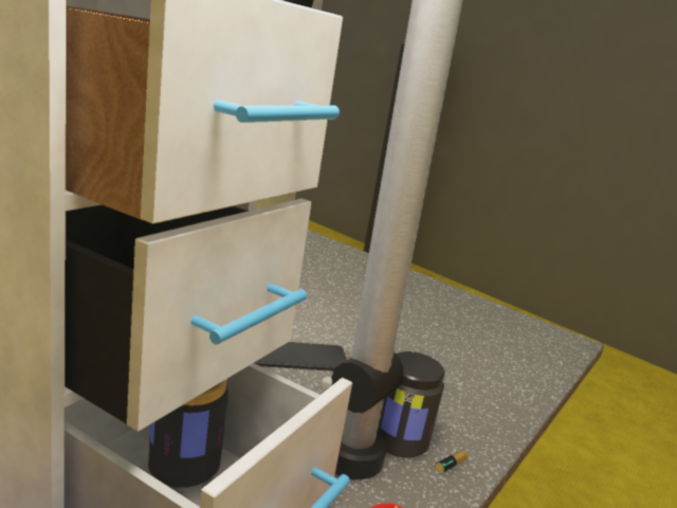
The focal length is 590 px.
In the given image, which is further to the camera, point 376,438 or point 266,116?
point 376,438

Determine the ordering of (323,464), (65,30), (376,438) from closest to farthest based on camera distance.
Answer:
(65,30) < (323,464) < (376,438)

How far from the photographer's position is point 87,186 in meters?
0.417

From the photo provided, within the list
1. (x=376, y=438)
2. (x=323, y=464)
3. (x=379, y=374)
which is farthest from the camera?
(x=376, y=438)

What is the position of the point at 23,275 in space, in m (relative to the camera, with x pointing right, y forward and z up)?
(-0.239, 0.446, -0.016)

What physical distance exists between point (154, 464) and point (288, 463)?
187 mm

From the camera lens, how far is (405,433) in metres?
0.733

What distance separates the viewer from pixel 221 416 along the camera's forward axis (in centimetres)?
61.6

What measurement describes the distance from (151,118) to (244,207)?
252 mm

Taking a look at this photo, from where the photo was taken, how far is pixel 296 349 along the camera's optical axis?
0.952 metres

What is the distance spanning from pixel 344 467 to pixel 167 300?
0.363m

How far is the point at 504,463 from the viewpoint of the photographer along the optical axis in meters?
0.774

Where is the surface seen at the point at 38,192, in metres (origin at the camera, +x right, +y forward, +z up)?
(-0.212, 0.414, 0.044)

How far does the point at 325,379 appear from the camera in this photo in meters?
0.876

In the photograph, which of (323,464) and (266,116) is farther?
(323,464)

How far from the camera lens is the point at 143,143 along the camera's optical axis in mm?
380

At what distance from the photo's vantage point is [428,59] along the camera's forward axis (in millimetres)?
555

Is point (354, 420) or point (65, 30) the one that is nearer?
point (65, 30)

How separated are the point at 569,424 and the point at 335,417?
2.073m

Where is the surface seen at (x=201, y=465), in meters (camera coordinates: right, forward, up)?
(-0.144, 0.615, -0.221)

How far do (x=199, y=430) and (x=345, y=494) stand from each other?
193 millimetres

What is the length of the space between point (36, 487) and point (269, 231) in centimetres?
29.7

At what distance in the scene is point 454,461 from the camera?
29.18 inches
